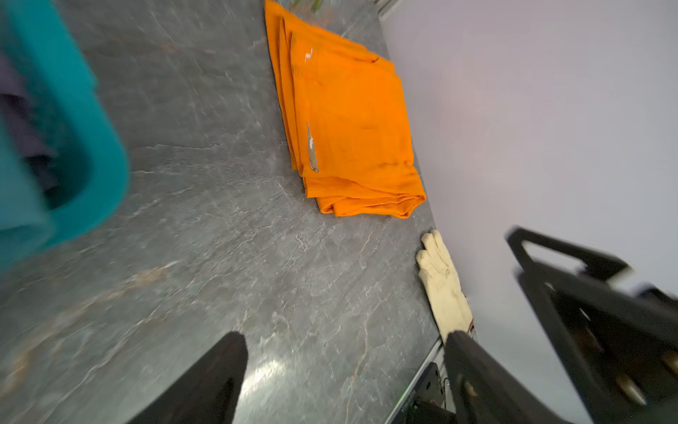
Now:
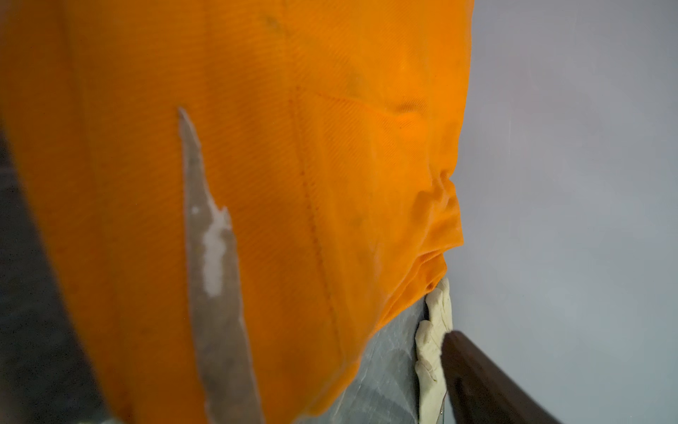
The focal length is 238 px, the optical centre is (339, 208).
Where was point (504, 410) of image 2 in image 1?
on the gripper
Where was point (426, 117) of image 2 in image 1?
[377, 135]
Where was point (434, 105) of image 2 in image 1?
[381, 131]
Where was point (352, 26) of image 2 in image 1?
[341, 114]
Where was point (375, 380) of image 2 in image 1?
[381, 254]
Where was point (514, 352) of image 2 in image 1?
[508, 288]
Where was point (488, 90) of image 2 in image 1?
[427, 123]
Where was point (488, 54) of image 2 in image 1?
[422, 108]
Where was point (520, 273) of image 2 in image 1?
[484, 222]
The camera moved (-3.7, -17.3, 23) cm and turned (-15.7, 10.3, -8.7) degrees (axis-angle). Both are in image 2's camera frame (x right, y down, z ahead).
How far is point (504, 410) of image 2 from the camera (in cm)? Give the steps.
Same point in image 1: it moves with the camera, so can't triangulate
Depth by eye ≈ 6.0 cm
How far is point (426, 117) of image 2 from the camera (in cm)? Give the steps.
Same point in image 1: (377, 135)
Lens distortion: small
Without the rotation = (377, 135) rotated by (15.7, -10.3, 8.7) degrees = (353, 62)
Parallax in x = 353 - 426 = -73 px
Pixels from centre = 353 - 339 = 14 px
Depth = (focal length × move right - pixels from centre × move ahead) / parallax = (238 × (-3.7) - 14 × 23) / (-73) = (-880.6 - 322) / (-73) = -1202.6 / (-73) = 16.5 cm
